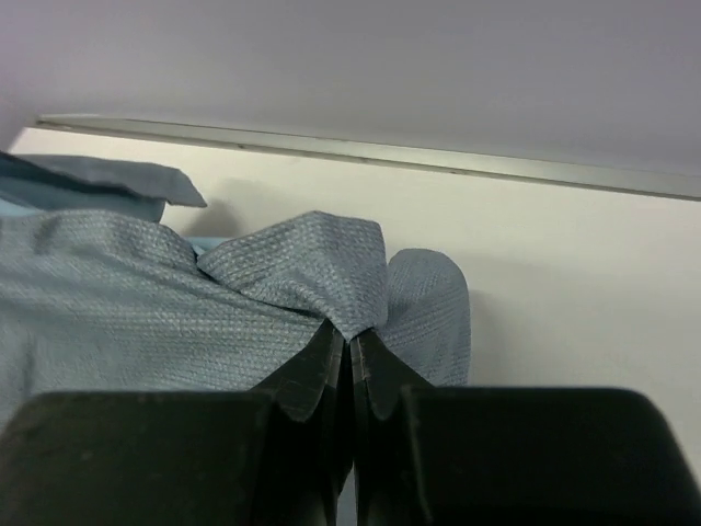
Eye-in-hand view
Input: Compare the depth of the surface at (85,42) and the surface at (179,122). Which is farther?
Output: The surface at (179,122).
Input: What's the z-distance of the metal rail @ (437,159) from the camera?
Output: 450 millimeters.
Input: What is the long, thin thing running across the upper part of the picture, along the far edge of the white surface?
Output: It is a silvery strip that looks like a metal rail or edge trim.
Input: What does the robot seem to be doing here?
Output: It seems to be handling a piece of grey fabric, perhaps to fold or move it.
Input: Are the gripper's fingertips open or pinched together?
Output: The fingertips are pinched together.
